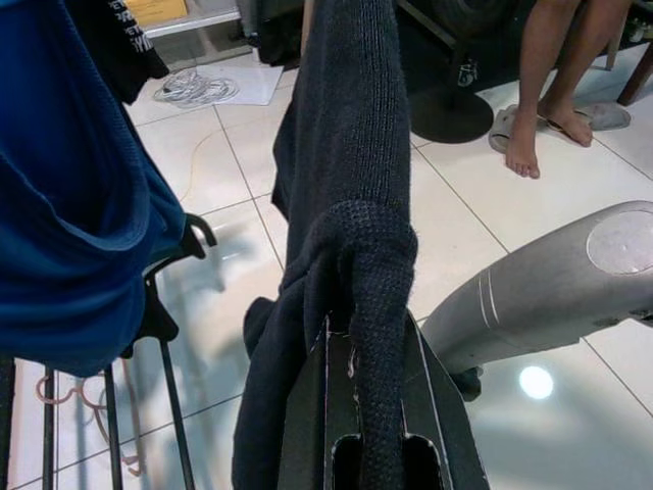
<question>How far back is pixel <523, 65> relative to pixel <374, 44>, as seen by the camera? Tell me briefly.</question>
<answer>I'd say 101.9 centimeters.</answer>
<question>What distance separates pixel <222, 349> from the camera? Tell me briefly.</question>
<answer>That's 91.1 centimeters.</answer>
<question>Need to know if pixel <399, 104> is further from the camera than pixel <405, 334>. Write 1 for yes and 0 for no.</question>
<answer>1</answer>
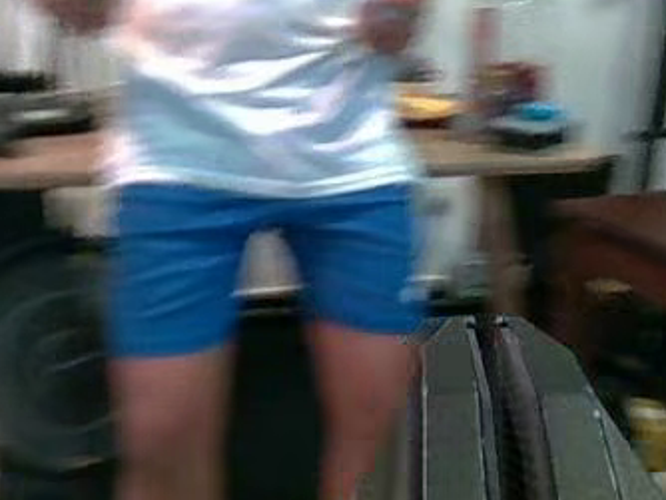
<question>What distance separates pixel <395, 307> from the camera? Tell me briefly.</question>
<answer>That's 97.4 centimeters.</answer>
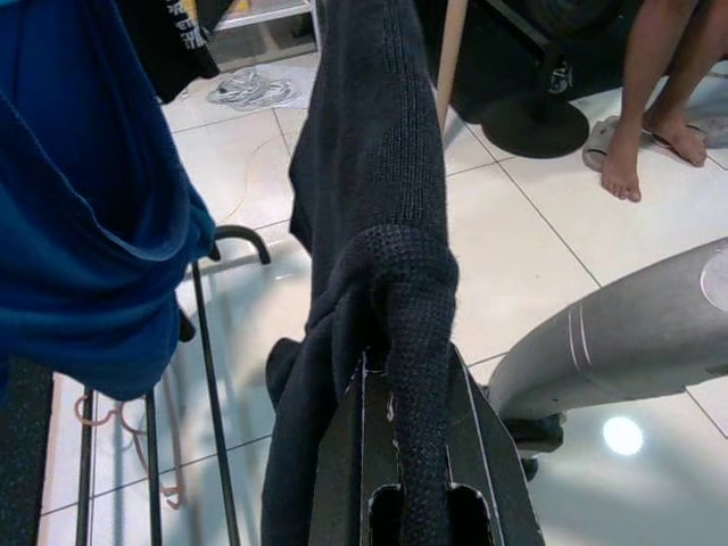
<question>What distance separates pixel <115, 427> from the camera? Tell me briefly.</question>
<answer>That's 87.5 centimeters.</answer>
